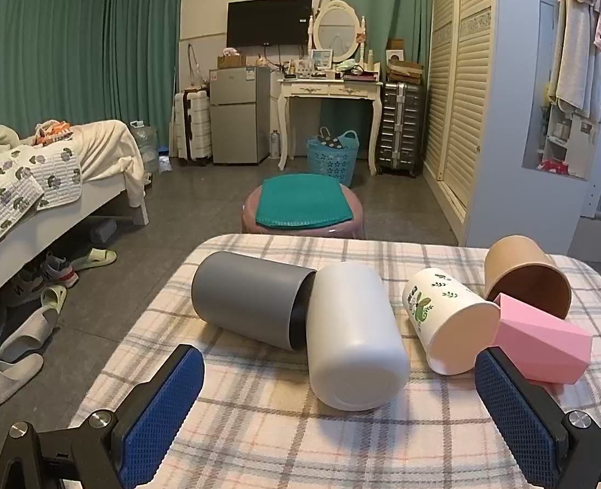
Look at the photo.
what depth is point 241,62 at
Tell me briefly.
Approximately 235.4 centimeters.

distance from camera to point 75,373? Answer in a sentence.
That's 80.8 centimeters.

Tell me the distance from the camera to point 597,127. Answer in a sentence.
It's roughly 97.2 centimeters from the lens.

